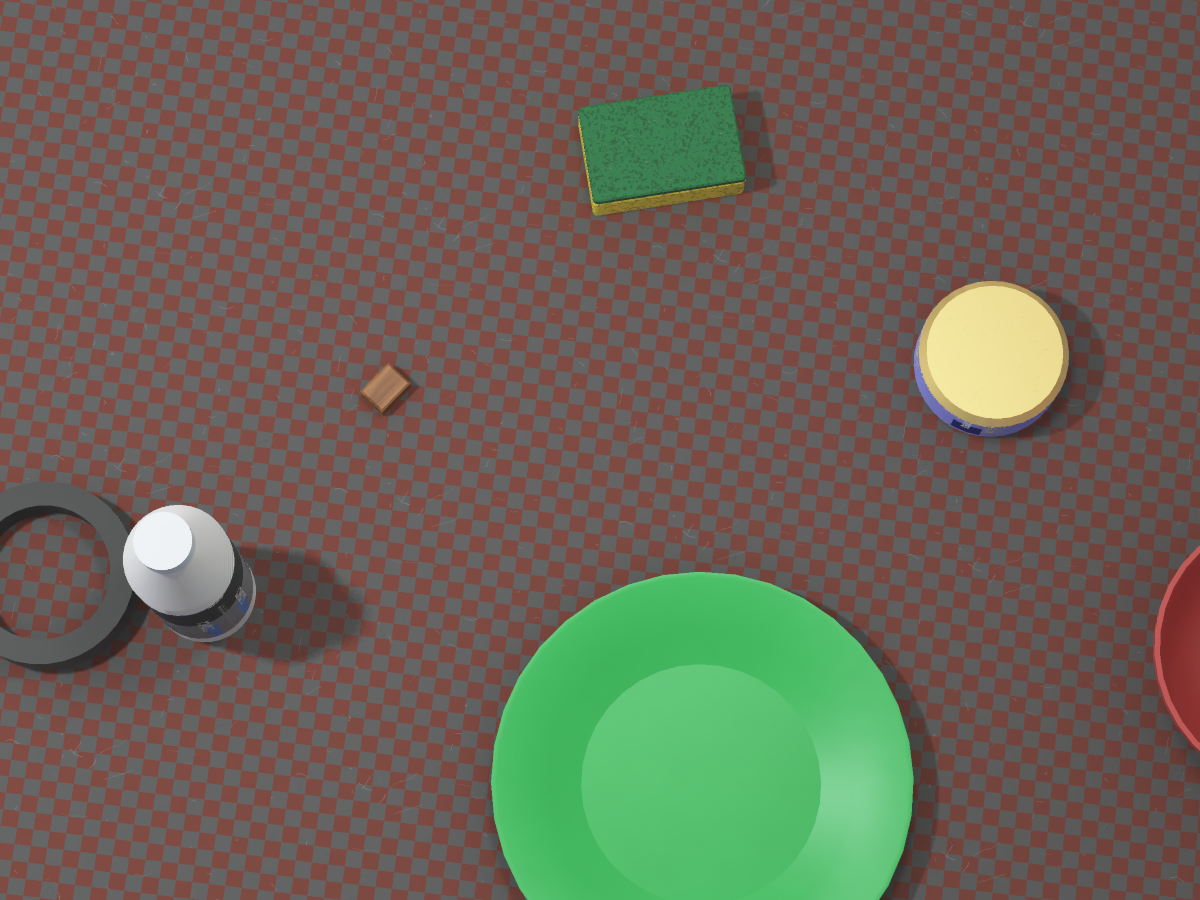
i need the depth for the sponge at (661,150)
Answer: 1.68 m.
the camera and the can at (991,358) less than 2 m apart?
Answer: Yes.
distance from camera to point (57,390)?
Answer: 1.69 m.
